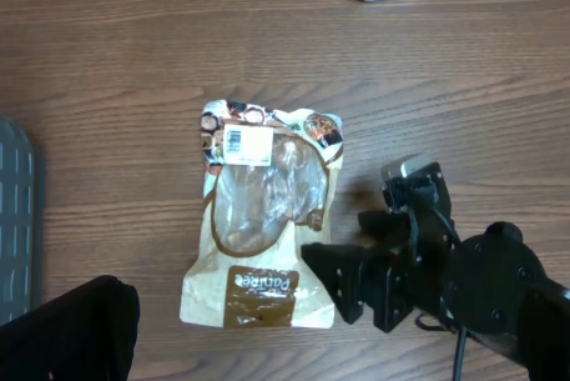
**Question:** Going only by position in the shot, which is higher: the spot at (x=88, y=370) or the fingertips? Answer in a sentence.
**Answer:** In the shot, the fingertips appear higher than the spot at (x=88, y=370).

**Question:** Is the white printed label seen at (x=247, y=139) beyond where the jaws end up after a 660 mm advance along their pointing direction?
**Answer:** no

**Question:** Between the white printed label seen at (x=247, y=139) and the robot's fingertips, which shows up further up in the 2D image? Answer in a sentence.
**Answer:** In the 2D image, the white printed label seen at (x=247, y=139) appears further up.

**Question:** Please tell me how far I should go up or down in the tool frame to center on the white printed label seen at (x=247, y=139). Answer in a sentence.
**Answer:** In the tool frame, the vertical correction needed to align with the white printed label seen at (x=247, y=139) is 92 mm down.

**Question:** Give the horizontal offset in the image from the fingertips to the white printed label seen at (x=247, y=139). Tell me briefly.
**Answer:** For the white printed label seen at (x=247, y=139): 81 mm left.

